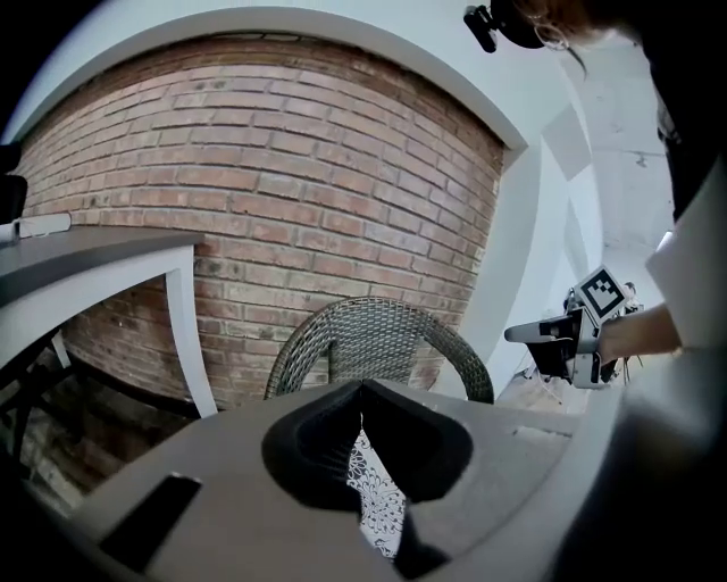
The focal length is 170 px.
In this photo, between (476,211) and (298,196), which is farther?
(476,211)

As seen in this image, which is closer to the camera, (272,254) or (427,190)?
(272,254)

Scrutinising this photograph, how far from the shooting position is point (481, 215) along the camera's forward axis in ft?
1.93

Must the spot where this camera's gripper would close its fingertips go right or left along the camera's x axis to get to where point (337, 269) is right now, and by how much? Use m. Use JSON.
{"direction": "left", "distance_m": 0.077}

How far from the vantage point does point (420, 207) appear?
0.51 meters

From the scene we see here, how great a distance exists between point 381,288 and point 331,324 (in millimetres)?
243

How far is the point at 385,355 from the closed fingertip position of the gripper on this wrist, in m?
0.39

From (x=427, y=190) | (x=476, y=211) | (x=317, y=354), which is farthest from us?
(x=476, y=211)

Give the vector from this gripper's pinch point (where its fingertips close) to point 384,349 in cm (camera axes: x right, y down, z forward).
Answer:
(5.7, 10.6, 35.9)

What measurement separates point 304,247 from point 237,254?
0.18m

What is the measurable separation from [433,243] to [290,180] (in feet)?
1.60

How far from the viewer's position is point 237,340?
46.6cm

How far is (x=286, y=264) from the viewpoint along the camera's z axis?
17.58 inches

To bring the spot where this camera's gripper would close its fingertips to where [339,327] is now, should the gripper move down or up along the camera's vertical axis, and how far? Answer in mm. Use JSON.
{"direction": "down", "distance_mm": 26}

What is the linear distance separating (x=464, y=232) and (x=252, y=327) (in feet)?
2.67

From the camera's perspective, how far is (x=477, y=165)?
20.30 inches

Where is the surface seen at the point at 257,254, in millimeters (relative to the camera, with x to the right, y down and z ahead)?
(-279, -105, 414)

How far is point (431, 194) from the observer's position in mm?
503

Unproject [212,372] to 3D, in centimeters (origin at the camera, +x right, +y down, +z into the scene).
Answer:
(-52.7, 28.1, 46.6)

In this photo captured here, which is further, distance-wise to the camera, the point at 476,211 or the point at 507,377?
the point at 507,377

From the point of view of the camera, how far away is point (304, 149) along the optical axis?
0.36m

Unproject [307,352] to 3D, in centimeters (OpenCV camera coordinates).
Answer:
(-10.2, 11.2, 30.5)

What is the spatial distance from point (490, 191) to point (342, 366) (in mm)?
869

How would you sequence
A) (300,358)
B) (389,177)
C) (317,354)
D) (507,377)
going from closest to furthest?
(300,358)
(317,354)
(389,177)
(507,377)

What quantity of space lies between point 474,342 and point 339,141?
0.88 metres

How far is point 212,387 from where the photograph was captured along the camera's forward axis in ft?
1.57

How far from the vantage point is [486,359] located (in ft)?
1.91
